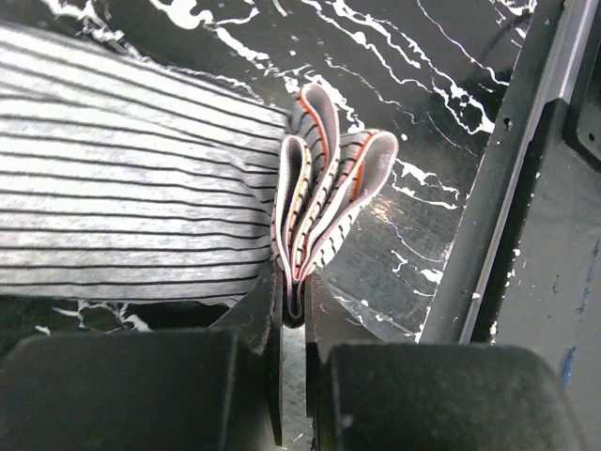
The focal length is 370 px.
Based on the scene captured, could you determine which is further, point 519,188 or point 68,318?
point 519,188

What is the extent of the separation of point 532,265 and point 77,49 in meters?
0.252

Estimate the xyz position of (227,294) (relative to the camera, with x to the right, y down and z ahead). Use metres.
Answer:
(-0.030, 0.026, 0.148)

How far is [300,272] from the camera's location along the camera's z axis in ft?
0.414

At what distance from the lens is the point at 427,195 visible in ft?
0.661

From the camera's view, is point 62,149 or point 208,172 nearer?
point 62,149

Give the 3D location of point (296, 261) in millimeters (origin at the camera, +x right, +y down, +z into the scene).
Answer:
(-2, 11, 126)

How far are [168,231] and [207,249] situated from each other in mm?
16

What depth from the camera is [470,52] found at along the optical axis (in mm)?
230

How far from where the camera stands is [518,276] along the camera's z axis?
216 millimetres

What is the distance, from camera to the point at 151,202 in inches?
5.31

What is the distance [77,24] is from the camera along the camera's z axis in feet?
0.487

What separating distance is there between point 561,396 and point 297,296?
9.5 centimetres

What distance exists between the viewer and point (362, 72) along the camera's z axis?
0.647ft

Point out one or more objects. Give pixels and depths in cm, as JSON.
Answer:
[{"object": "underwear", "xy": [122, 169], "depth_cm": 13.2}]

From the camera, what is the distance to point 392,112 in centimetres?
20.1

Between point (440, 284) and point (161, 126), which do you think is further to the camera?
point (440, 284)

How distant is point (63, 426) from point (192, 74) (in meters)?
0.161
